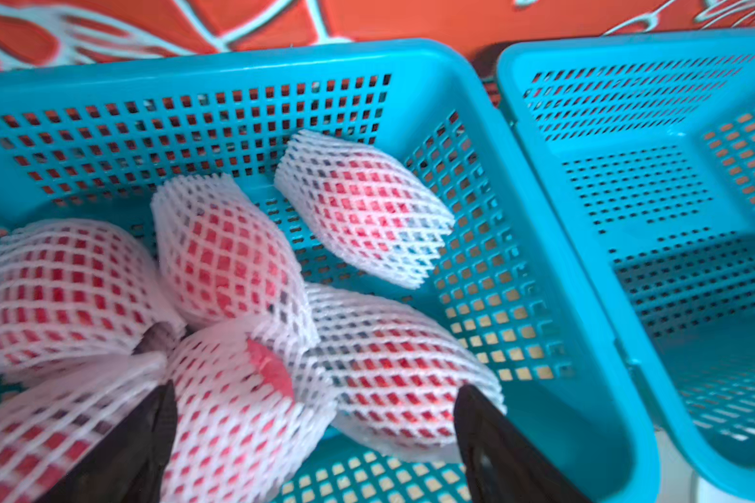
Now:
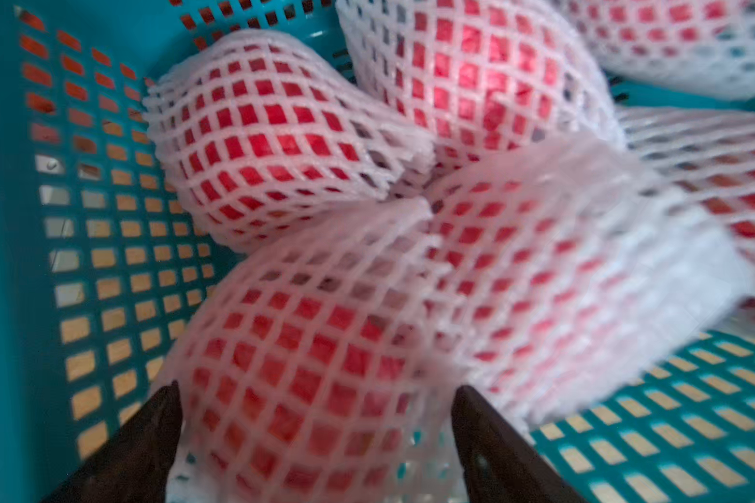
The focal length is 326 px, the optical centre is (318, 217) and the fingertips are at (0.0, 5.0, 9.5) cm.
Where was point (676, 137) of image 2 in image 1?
[348, 316]
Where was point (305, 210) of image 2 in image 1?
[74, 360]
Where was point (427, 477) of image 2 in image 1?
out of view
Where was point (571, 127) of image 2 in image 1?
[275, 309]
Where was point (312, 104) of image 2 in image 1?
[88, 288]
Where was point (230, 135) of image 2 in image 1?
[20, 306]
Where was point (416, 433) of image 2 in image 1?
out of view
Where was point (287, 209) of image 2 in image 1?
[58, 359]
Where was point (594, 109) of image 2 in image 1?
[288, 299]
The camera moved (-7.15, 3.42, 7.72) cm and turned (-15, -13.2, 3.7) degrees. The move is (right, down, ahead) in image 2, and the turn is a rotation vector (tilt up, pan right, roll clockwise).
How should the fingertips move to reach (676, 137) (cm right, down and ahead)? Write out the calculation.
In image 1: (348, 316)
Lens distortion: small
Without the rotation = (348, 316) rotated by (15, 13.2, -3.7) degrees = (428, 226)
Shift in x = 428 - 676 = -248 px
Pixels from centre = 428 - 318 = 110 px
Depth = (focal length × move right - pixels from centre × move ahead) / shift = (326 × (-7.15) - 110 × 7.72) / (-248) = (-2330.9 - 849.2) / (-248) = -3180.1 / (-248) = 12.8 cm
Right of the camera ≈ 14.2 cm
Down from the camera ≈ -3.0 cm
Offset = (right, down, depth) - fingertips = (14.2, -3.0, 12.8) - (0.0, 5.0, 9.5) = (14.2, -8.0, 3.3) cm
Would the fingertips close on that exact spot? no
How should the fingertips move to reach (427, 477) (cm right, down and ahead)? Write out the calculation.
In image 1: out of view, so can't triangulate
Depth ≈ 9.6 cm
Right of the camera ≈ 3.2 cm
Down from the camera ≈ 7.2 cm
Offset = (right, down, depth) - fingertips = (3.2, 7.2, 9.6) - (0.0, 5.0, 9.5) = (3.2, 2.2, 0.1) cm
Would the fingertips close on that exact spot? no
